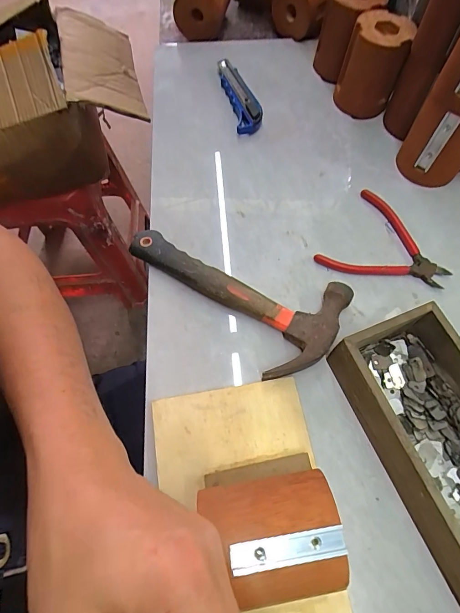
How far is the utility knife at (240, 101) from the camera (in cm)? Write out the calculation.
Edge pixels: (226, 58), (252, 134)
Physical span parallel to the image plane ≈ 11.4 cm
Span in pixels = √((252 - 226)² + (134 - 58)²) = 80 px
Focal length ≈ 370 px
Depth = focal length · physical span / span in pixels = 370 · 11.4 / 80 = 52.7 cm
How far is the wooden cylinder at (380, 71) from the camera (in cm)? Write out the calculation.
Edge pixels: (392, 13), (353, 118)
Physical span parallel to the image plane ≈ 15.2 cm
Span in pixels = √((392 - 353)² + (118 - 13)²) = 112 px
Depth = focal length · physical span / span in pixels = 370 · 15.2 / 112 = 50.2 cm
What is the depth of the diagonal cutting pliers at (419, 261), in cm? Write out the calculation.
Edge pixels: (313, 257), (451, 274)
Physical span parallel to the image plane ≈ 16.1 cm
Span in pixels = √((451 - 313)² + (274 - 257)²) = 139 px
Depth = focal length · physical span / span in pixels = 370 · 16.1 / 139 = 42.9 cm
